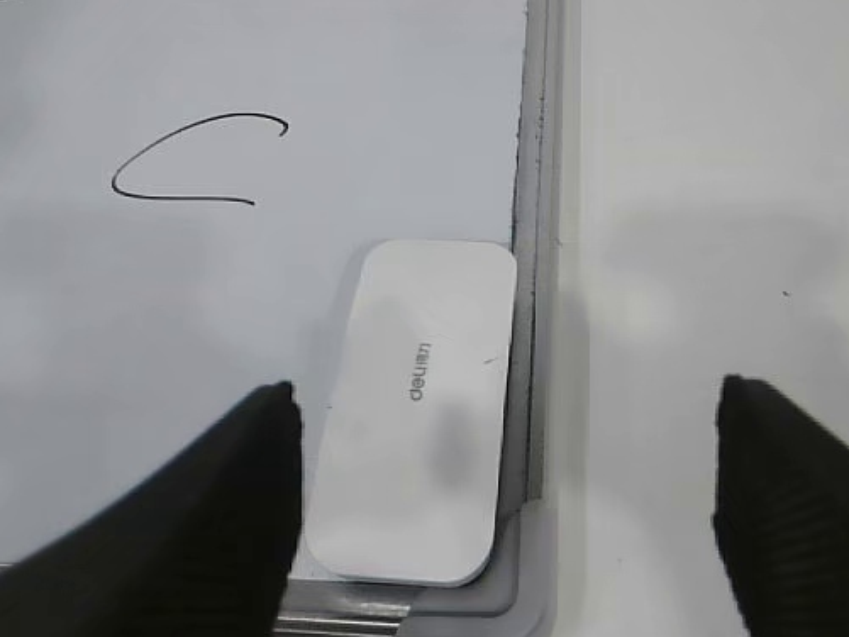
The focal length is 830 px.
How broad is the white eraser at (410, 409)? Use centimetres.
About 6.1cm
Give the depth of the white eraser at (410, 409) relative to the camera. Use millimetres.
About 283mm
